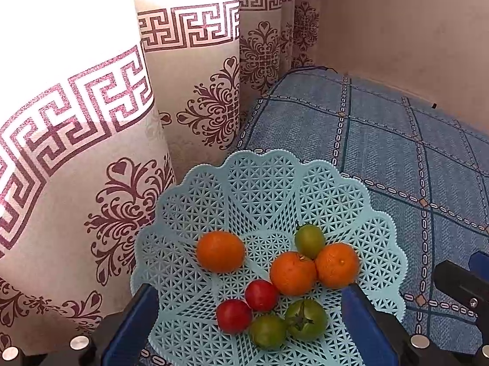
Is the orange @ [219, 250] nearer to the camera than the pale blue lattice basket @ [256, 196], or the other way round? orange
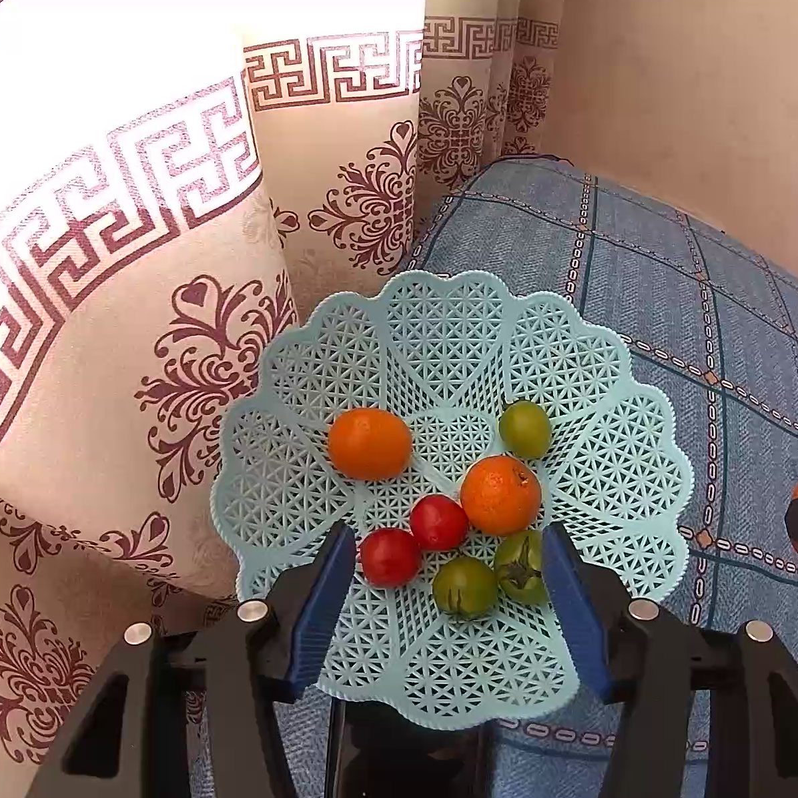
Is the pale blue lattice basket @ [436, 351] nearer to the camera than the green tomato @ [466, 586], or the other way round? green tomato
